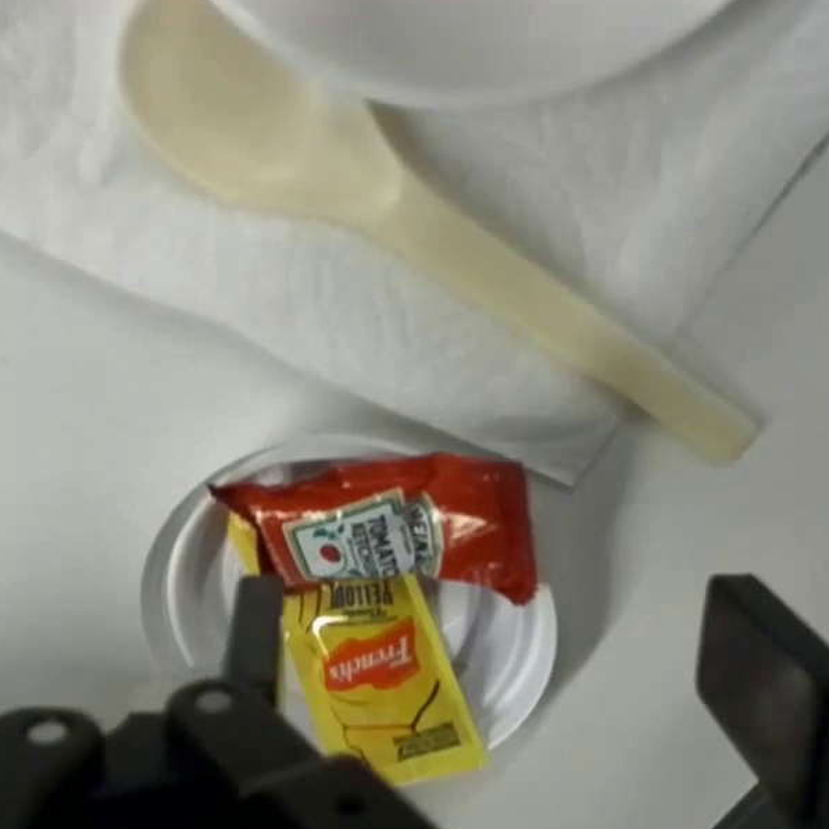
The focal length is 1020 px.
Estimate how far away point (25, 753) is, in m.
0.109
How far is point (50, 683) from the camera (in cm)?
26.7
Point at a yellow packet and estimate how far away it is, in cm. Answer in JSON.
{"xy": [375, 675], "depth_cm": 23.2}
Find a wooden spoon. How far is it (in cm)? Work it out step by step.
Location: (514, 285)
Edge pixels: (121, 40), (743, 449)
Size in the image = √((743 - 121)² + (449 - 40)²) = 744 px
True size ≈ 14.5 cm
Depth = focal length × true size / size in the image = 1020 × 14.5 / 744 = 19.9 cm
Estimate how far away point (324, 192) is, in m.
0.191
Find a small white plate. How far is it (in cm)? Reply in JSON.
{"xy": [520, 688], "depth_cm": 24.6}
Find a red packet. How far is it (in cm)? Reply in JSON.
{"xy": [479, 514], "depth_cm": 20.8}
